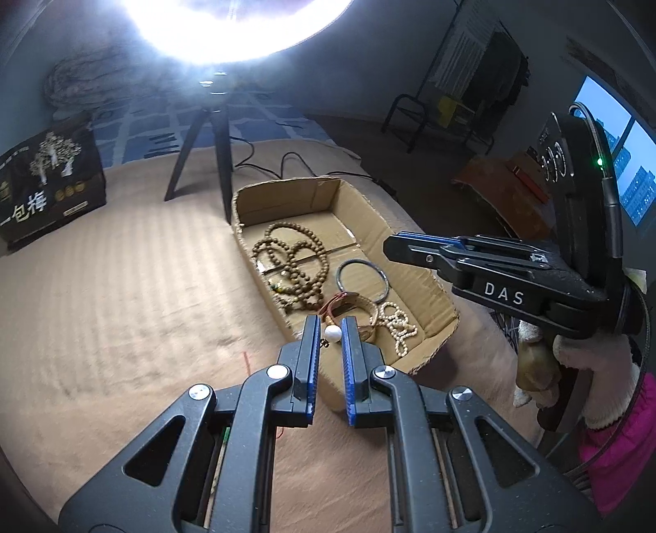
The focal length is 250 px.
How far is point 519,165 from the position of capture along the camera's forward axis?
1.30m

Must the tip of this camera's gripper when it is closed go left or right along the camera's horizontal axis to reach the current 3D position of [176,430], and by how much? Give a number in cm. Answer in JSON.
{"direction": "left", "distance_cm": 4.4}

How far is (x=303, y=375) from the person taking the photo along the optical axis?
7.8 centimetres

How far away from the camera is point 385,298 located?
306 millimetres

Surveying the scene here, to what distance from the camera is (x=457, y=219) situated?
1.22 m

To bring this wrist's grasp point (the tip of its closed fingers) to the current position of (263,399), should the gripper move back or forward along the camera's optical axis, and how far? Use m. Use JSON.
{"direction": "back", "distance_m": 0.066}

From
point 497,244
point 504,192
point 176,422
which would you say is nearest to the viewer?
point 176,422

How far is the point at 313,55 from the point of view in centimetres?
122.5

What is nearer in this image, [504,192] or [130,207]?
[130,207]

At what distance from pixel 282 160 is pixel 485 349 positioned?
47.9 centimetres

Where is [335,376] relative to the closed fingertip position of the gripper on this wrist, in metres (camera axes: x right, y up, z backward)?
(0.008, -0.081, -0.097)

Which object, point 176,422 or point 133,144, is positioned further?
point 133,144

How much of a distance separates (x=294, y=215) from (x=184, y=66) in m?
0.87

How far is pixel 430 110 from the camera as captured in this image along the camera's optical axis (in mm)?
1587

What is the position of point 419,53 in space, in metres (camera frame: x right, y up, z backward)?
(0.714, 1.612, -1.388)

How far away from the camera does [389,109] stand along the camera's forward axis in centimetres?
179.9

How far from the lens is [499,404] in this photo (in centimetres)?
25.2

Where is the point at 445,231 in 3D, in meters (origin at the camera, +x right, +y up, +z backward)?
(0.554, 0.130, -1.097)

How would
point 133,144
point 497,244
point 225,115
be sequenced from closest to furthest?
point 497,244
point 225,115
point 133,144

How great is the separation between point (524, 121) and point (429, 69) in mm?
1243

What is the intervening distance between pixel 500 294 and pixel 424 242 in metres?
0.07

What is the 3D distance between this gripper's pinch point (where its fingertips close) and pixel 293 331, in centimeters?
6.8

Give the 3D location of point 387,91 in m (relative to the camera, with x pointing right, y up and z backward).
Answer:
(0.474, 1.335, -1.652)

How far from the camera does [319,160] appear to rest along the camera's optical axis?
1.629 feet

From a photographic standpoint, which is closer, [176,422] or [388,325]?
[176,422]

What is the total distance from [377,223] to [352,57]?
5.452 feet

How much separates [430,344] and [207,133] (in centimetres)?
60.4
